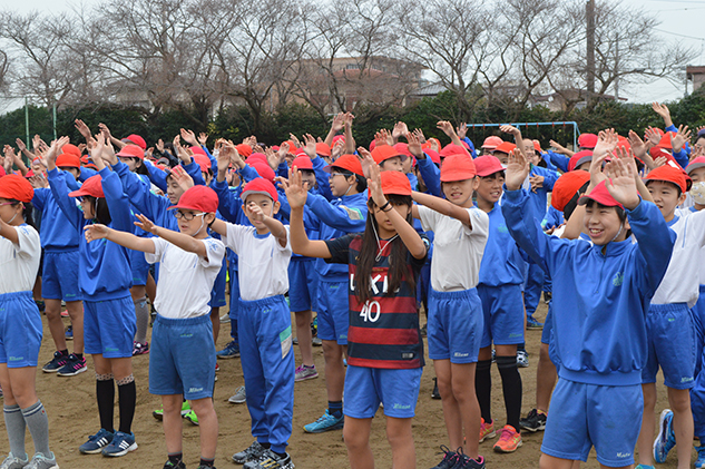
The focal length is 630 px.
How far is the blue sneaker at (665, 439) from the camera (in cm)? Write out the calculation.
Edges: (672, 411), (660, 463)
True size across the line of sight ≈ 38.4 cm
Size in the image = sqrt((672 - 660)^2 + (463 - 411)^2) = 53 px
Depth = focal length * true size / size in the image = 630 * 38.4 / 53 = 456.5 cm
